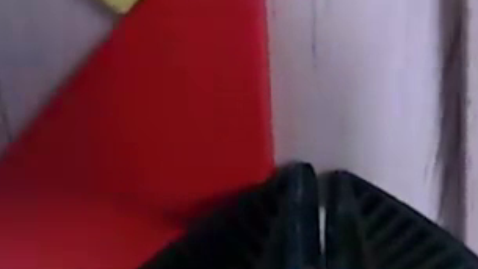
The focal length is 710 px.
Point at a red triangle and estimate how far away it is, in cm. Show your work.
Location: (159, 127)
Opposite edges: (75, 74), (213, 199)
Span in the image = √((213 − 75)² + (199 − 74)²) = 186 px
Physical span ≈ 3.4 cm
Depth = focal length × physical span ÷ span in the image = 710 × 3.4 ÷ 186 = 13.0 cm
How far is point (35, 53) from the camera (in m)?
0.127
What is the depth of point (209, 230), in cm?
11.0
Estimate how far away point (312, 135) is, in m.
0.132
